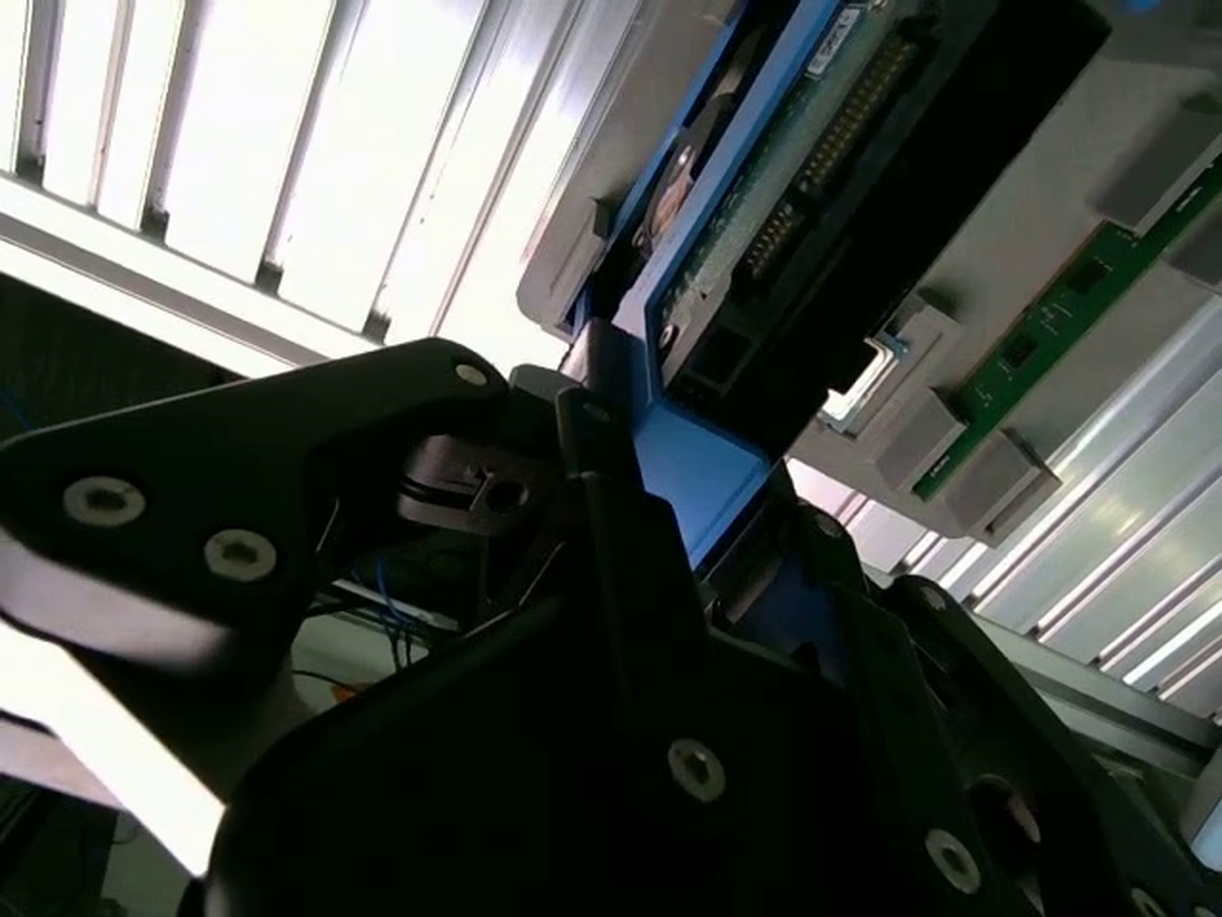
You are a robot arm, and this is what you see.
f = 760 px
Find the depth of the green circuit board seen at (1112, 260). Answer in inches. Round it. 9
